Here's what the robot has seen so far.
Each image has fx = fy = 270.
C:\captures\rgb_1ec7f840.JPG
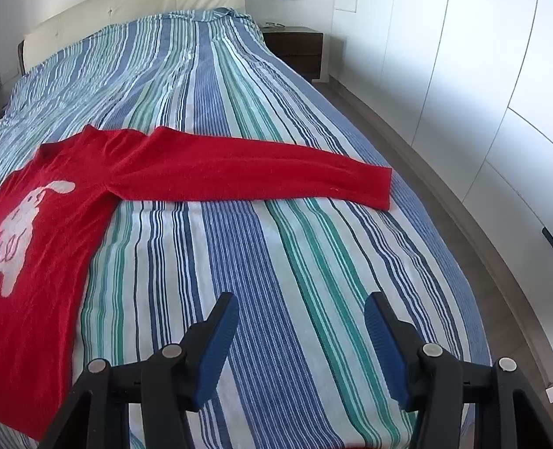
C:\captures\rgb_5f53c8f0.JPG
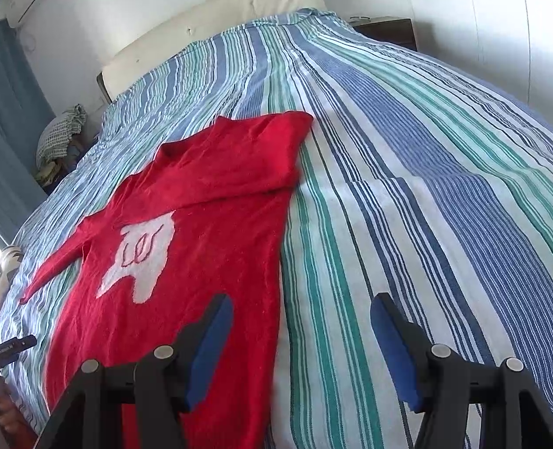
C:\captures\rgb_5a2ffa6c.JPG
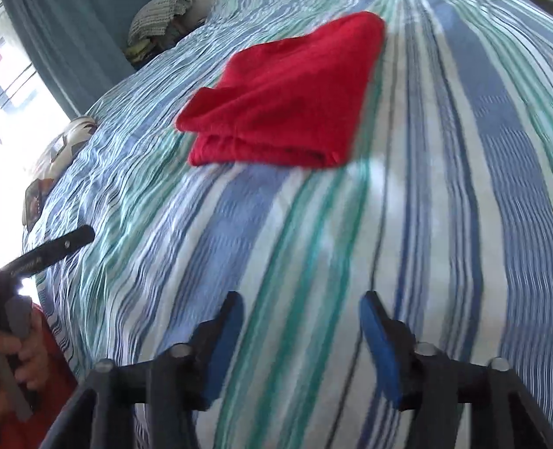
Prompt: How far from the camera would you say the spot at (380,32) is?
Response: Approximately 26.4cm.

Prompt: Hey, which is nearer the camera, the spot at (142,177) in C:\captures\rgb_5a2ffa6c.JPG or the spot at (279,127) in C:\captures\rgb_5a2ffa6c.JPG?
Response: The spot at (279,127) in C:\captures\rgb_5a2ffa6c.JPG.

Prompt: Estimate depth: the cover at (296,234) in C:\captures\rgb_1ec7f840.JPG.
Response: Approximately 25.1cm.

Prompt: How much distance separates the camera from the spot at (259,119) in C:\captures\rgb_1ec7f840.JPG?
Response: Approximately 39.8cm.

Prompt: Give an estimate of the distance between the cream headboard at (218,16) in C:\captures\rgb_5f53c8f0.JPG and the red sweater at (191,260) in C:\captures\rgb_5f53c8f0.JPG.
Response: Approximately 166.9cm.

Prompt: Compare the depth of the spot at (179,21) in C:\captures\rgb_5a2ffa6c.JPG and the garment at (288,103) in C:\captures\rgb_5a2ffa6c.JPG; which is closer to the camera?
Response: The garment at (288,103) in C:\captures\rgb_5a2ffa6c.JPG.

